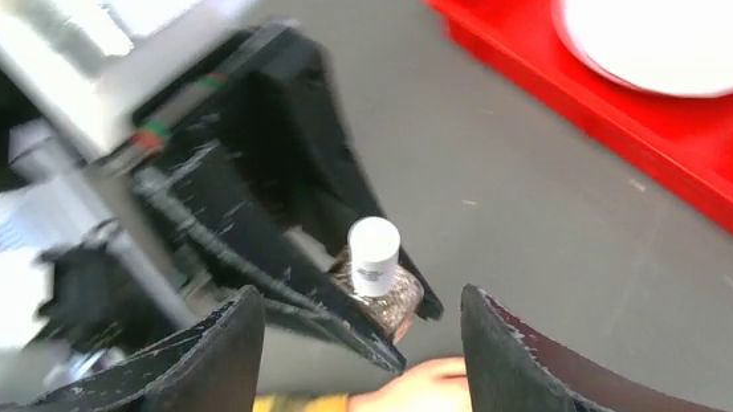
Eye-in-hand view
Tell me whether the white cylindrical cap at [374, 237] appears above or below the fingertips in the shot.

above

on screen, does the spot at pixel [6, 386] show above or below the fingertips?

below

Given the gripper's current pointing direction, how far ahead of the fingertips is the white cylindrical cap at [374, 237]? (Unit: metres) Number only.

0.022

